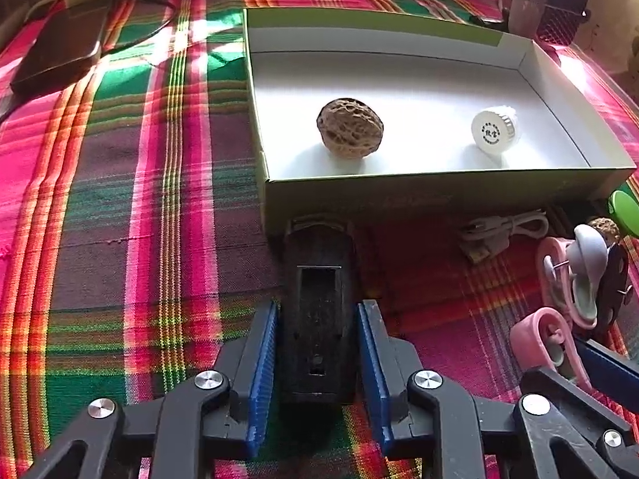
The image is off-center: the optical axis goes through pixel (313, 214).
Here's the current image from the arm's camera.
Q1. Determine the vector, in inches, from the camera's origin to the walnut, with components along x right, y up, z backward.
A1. (0.6, 1.6, -6.2)

